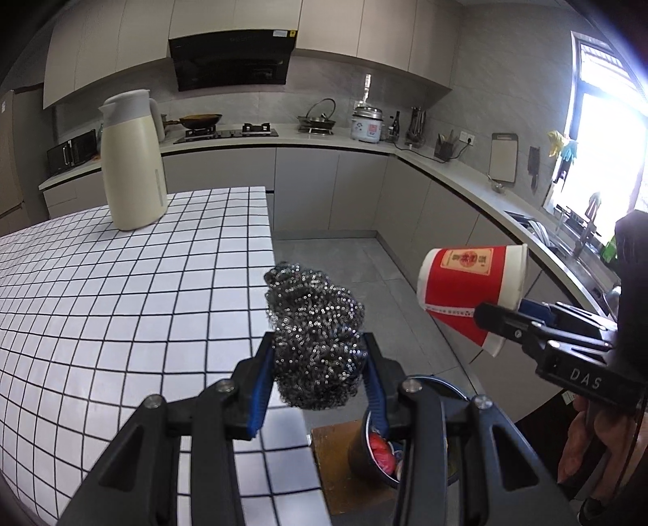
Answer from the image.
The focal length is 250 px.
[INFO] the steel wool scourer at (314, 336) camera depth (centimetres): 9.5
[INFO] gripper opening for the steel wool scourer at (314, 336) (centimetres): 3.6
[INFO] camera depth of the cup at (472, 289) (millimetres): 138
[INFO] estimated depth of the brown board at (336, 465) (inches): 18.1
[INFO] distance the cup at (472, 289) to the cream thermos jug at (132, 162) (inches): 19.2
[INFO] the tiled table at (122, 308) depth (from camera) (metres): 0.234
